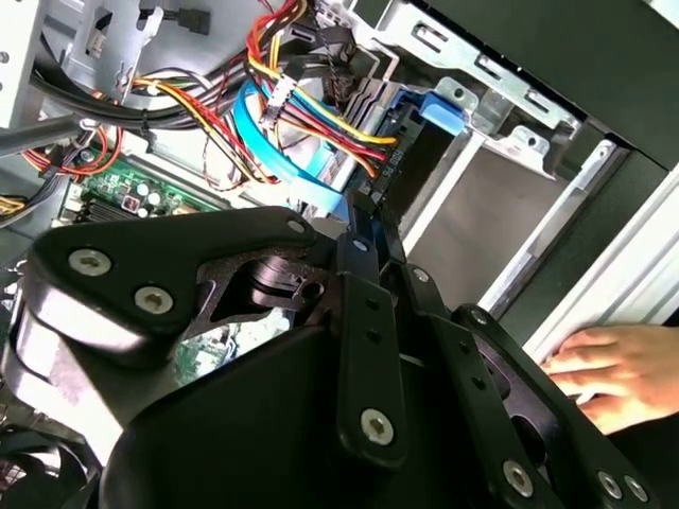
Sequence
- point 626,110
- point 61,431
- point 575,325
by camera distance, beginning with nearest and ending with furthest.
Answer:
1. point 626,110
2. point 61,431
3. point 575,325

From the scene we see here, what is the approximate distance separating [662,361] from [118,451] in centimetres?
46.2

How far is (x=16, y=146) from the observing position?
0.208m

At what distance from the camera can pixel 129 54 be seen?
9.02 inches

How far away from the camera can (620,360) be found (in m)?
0.374

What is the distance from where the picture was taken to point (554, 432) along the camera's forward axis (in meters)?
0.093

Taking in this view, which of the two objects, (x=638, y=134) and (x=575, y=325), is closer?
(x=638, y=134)

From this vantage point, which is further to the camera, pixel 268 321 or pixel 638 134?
pixel 268 321

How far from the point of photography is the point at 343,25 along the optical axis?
231mm

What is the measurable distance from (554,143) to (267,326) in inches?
10.37

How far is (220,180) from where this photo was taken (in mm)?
311

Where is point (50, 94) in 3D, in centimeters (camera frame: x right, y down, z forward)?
(-13.7, -7.5, 19.8)

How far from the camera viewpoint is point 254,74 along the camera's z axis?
0.151 meters

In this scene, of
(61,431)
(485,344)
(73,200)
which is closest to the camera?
(485,344)

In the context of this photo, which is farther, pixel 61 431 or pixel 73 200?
pixel 61 431

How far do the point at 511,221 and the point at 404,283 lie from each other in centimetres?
12.6

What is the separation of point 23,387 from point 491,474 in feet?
0.278

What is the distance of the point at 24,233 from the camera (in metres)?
0.320

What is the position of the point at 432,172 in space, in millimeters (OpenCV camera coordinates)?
(38, -33, 170)

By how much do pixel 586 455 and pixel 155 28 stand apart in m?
0.262

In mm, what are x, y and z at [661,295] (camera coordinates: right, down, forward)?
(303, 40, 389)

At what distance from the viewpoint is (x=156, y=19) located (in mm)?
224
